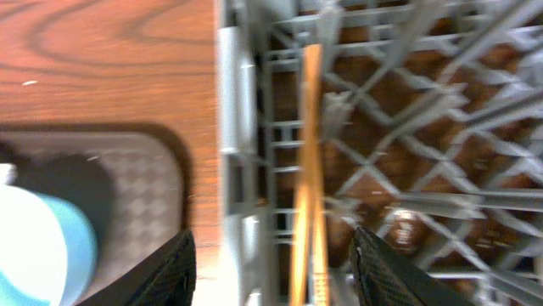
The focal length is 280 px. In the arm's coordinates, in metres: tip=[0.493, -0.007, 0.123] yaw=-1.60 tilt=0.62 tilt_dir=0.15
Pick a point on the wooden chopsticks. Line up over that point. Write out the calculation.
Wooden chopsticks: pixel (310, 170)
Going straight down, the gripper lands at: (288, 225)
Offset right in the picture ≈ 0.016 m
Offset up in the picture ≈ 0.036 m
Picture right, in the arm's axes = (cos(yaw), sin(yaw)) = (cos(-1.60), sin(-1.60)) = (-0.029, -1.000)
Picture up, in the arm's axes = (-sin(yaw), cos(yaw)) = (1.000, -0.029)
Move = offset right · picture right + offset up · picture up = 0.016 · (-0.029, -1.000) + 0.036 · (1.000, -0.029) = (0.036, -0.017) m
New position = tip + move = (0.493, -0.007) + (0.036, -0.017) = (0.529, -0.024) m
Distance to move = √(0.036² + (-0.017)²) = 0.040 m
Lined up to begin with (within 0.02 m)? 0.040 ≥ 0.02, so no
